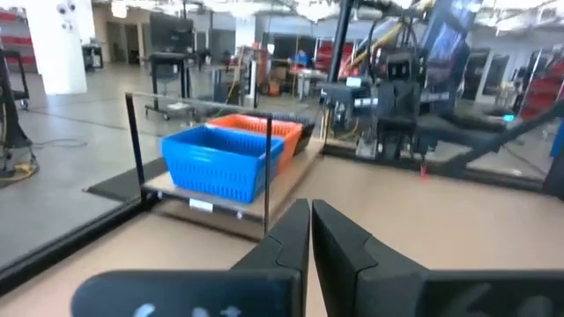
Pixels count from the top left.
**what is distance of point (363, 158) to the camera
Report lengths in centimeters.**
73.4 centimeters

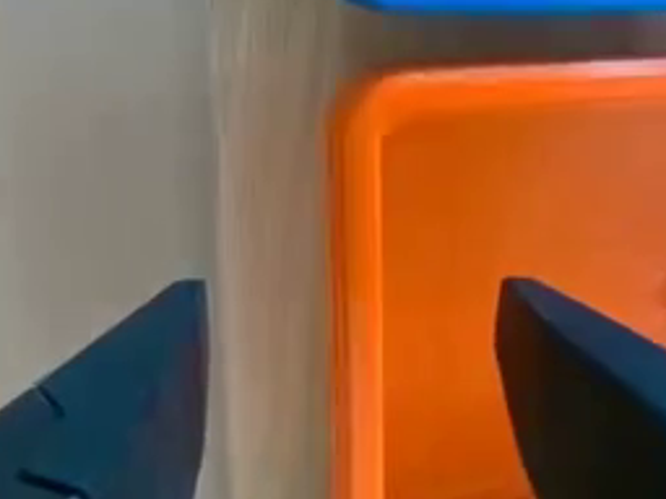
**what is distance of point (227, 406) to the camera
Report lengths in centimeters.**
24.8 centimeters

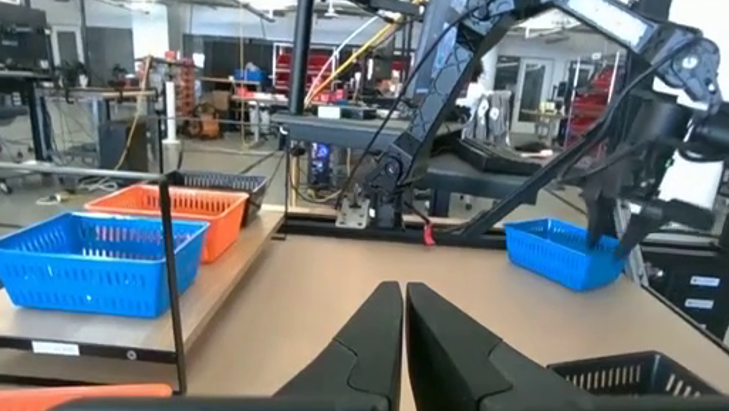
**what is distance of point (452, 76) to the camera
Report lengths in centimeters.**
66.3 centimeters

